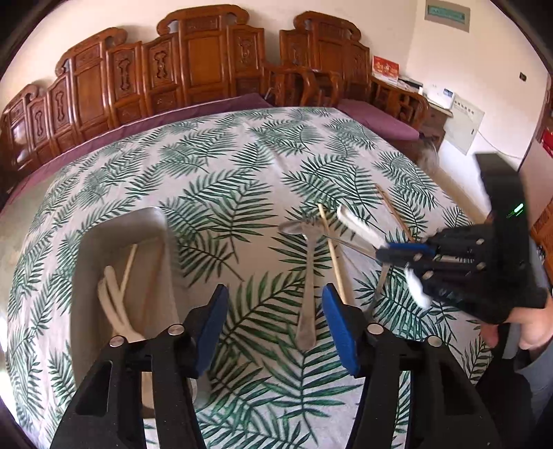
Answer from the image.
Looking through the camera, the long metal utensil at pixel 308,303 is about 20.7 centimetres away.
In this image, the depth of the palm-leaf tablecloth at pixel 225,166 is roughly 35.2 centimetres.
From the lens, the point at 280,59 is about 96.0 centimetres away.
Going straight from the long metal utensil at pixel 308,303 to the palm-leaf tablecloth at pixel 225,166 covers 26.8 centimetres.
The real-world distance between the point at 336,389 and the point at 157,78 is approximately 135.9 centimetres.
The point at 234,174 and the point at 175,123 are 34.4 centimetres apart.
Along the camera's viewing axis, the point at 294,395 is 14.7 centimetres out.
